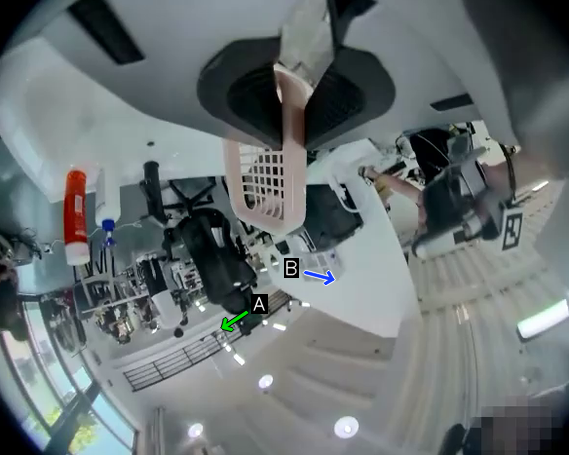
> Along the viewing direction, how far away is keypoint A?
4.87 metres
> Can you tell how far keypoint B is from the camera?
2.62 metres
